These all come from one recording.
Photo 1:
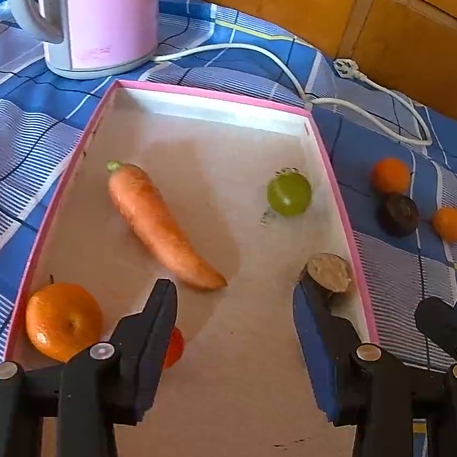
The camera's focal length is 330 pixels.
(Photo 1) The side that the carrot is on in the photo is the left.
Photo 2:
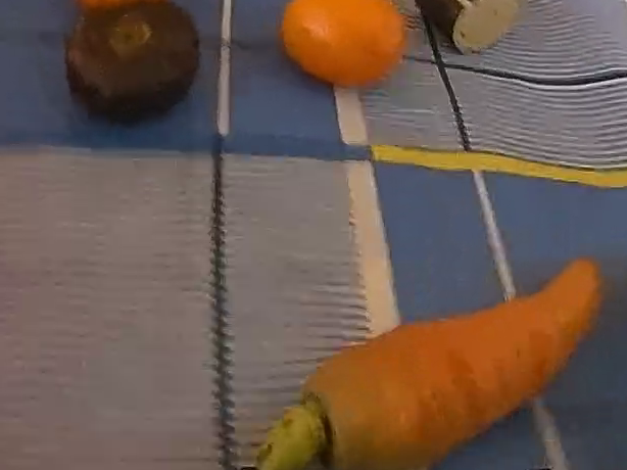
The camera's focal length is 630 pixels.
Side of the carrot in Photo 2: right.
